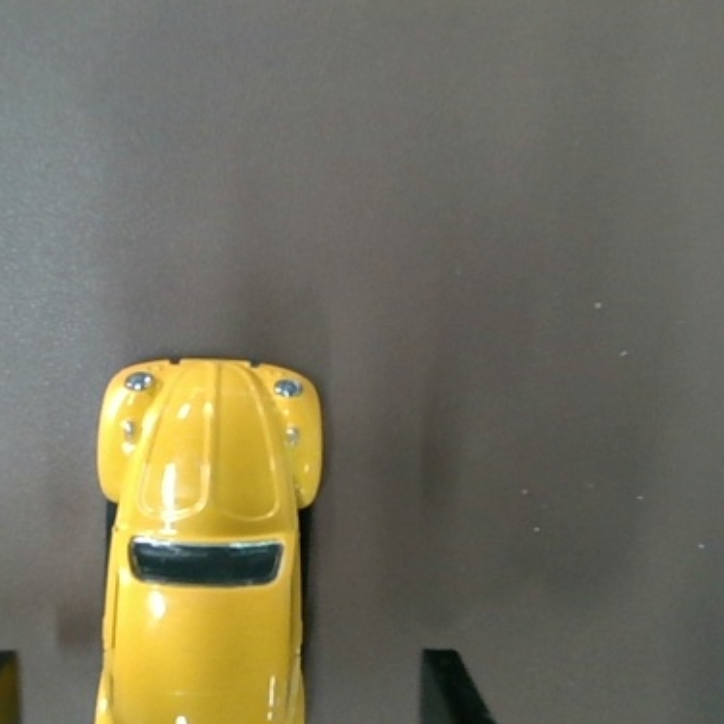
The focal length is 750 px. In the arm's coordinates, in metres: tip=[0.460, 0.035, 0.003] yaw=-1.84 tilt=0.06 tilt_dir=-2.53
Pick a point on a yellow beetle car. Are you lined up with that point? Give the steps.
Yellow beetle car: at (205, 582)
Going straight down, the gripper lands at: (220, 669)
Gap right in the image ≈ -0.001 m
Gap up in the image ≈ 0.028 m
Image right, in the arm's axes = (cos(yaw), sin(yaw)) = (cos(-1.84), sin(-1.84)) = (-0.266, -0.964)
Image up, in the arm's axes = (-sin(yaw), cos(yaw)) = (0.964, -0.266)
Move = gap right × image right + gap up × image up = -0.001 × (-0.266, -0.964) + 0.028 × (0.964, -0.266) = (0.027, -0.006) m
Goal = tip + move = (0.460, 0.035) + (0.027, -0.006) = (0.487, 0.029) m
Length of the move = √(0.027² + (-0.006)²) = 0.028 m
Lined up (within 0.02 m)? 0.028 ≥ 0.02, so no
